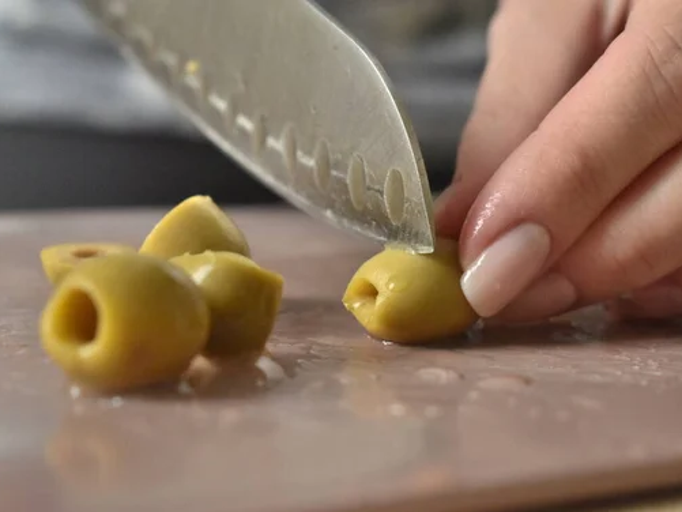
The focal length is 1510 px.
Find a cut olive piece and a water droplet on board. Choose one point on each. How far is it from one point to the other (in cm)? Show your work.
Cut olive piece: at (124, 322), depth: about 18.0 cm
Water droplet on board: at (505, 383), depth: about 18.6 cm
Offset across the image: about 4.6 cm
Depth offset = 18.6 - 18.0 = 0.6 cm
Total distance = sqrt(offset across the image^2 + depth offset^2) = sqrt(4.6^2 + 0.6^2) = 4.6 cm
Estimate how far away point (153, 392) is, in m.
0.180
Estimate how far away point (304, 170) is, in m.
0.230
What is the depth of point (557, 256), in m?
0.216
